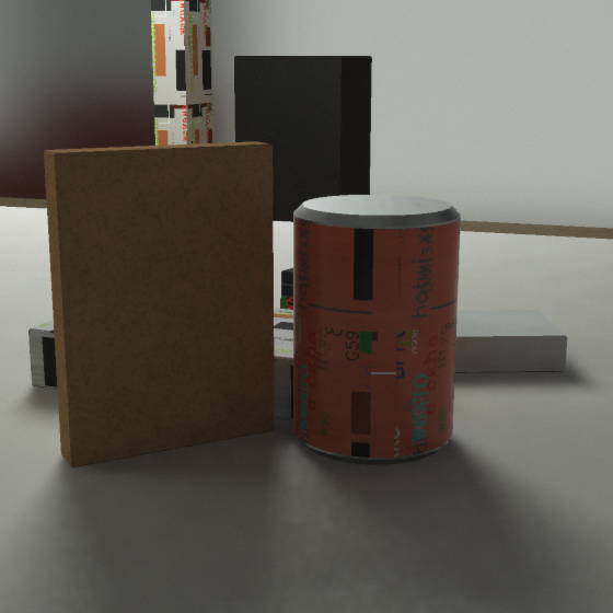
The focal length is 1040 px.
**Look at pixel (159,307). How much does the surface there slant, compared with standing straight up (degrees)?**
Approximately 0°

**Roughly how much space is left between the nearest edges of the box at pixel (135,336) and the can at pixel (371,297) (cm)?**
Approximately 1.0cm

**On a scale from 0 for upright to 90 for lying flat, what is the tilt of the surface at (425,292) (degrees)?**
Approximately 0°

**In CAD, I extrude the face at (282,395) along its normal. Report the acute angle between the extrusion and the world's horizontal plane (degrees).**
Approximately 0°

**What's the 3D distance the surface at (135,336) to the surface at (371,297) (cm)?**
Approximately 10.5cm

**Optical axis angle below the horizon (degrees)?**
Approximately 14°

